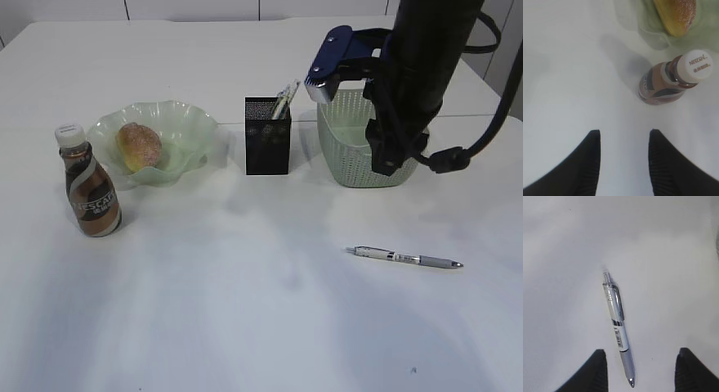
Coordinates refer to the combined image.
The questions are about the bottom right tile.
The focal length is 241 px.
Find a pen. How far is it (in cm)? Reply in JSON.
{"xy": [618, 326], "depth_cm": 27.8}
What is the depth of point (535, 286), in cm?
25.5
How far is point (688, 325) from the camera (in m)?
0.308
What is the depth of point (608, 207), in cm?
24.9
